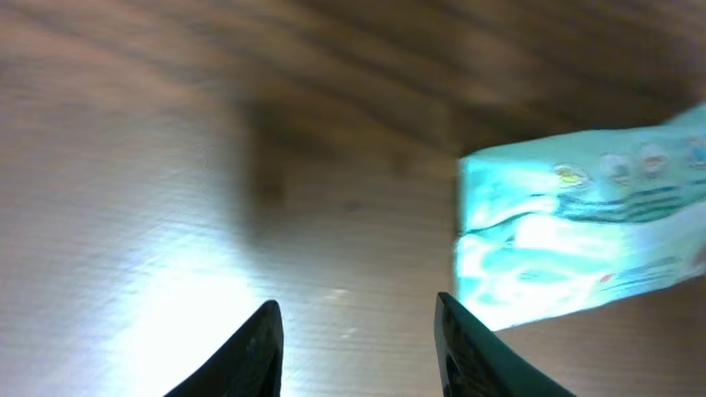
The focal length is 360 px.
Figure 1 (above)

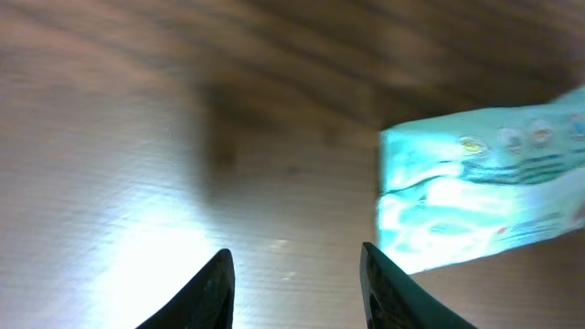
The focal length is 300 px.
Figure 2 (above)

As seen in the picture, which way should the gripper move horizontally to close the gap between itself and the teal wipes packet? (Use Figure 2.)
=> right
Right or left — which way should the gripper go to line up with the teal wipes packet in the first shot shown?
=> right
